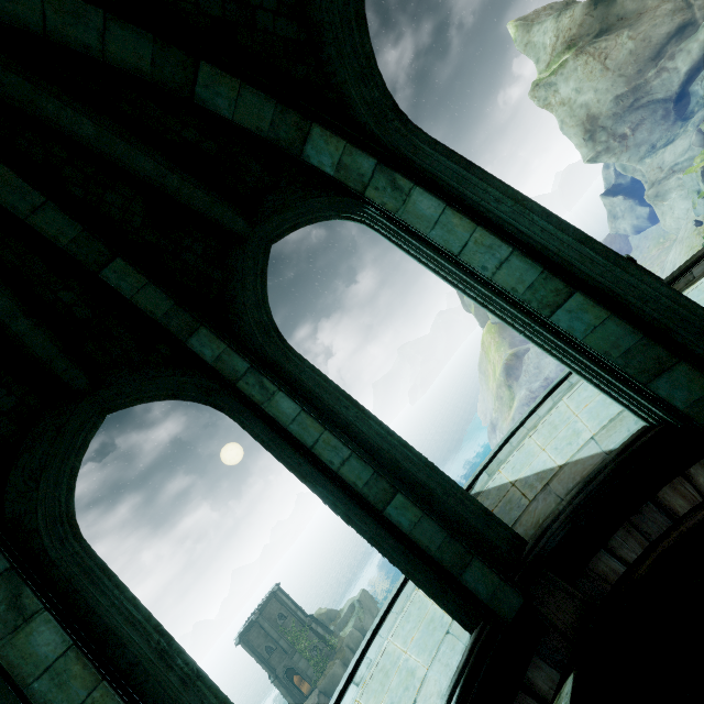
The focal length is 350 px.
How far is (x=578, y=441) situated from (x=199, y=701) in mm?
5899

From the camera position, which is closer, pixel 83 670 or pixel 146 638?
pixel 83 670

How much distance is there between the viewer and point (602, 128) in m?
36.5

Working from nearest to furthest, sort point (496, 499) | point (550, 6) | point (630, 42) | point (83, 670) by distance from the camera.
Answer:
point (83, 670) < point (496, 499) < point (630, 42) < point (550, 6)

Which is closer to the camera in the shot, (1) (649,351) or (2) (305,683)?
(1) (649,351)

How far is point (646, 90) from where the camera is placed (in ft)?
108

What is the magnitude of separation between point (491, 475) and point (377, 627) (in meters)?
3.89

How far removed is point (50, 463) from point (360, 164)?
5162mm

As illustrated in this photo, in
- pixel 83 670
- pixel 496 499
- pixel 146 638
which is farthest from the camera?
pixel 496 499

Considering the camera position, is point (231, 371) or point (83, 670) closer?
point (83, 670)

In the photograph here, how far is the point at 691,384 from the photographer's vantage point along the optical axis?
140 inches

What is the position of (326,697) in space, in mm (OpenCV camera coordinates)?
(-2708, 36241, 36875)

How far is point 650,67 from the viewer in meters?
32.0

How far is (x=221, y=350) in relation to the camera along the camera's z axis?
4.89 m

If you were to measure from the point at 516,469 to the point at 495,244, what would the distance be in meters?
4.78

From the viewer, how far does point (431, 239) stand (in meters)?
4.26

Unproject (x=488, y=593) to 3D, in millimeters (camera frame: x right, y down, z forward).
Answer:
(1675, 2953, 4305)

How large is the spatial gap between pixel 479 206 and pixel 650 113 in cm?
4558

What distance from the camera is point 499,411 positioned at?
2089 inches

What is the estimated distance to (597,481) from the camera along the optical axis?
448 cm

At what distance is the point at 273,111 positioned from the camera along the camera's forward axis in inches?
159

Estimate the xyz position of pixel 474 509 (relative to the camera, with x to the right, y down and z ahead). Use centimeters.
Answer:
(168, 217, 483)

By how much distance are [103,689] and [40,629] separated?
795 mm
